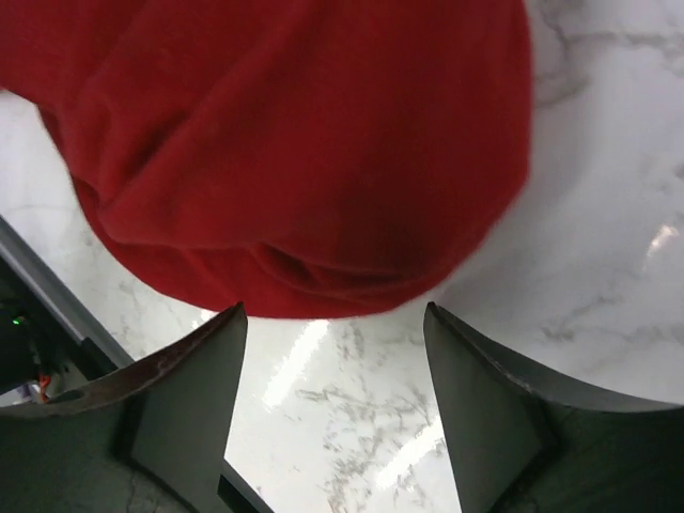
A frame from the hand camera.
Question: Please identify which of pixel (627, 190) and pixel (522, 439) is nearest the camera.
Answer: Pixel (522, 439).

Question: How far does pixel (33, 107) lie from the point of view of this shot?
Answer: 24.6 cm.

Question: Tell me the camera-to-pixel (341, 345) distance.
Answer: 17.8 cm.

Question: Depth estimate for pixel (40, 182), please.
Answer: 26.8 cm.

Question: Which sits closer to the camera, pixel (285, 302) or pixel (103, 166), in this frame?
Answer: Pixel (103, 166).

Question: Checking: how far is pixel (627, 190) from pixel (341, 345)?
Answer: 11.6 cm.

